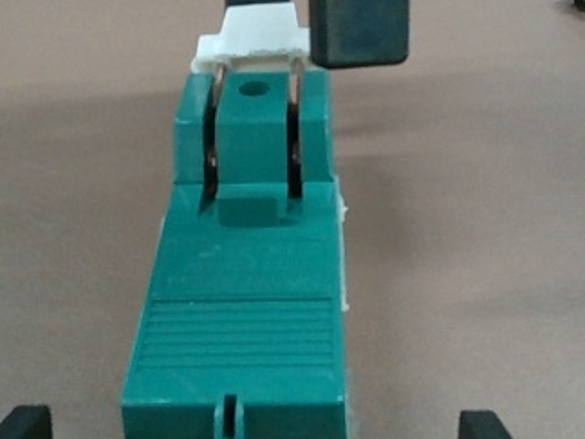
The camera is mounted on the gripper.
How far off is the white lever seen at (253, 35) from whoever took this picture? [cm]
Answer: 20.7 cm.
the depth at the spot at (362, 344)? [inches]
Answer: 7.2 in.
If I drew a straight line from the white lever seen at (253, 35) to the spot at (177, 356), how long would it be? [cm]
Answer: 10.6 cm.
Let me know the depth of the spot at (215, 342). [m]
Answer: 0.143 m.
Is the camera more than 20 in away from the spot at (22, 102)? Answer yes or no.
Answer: No.
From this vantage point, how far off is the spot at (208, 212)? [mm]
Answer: 175 mm.
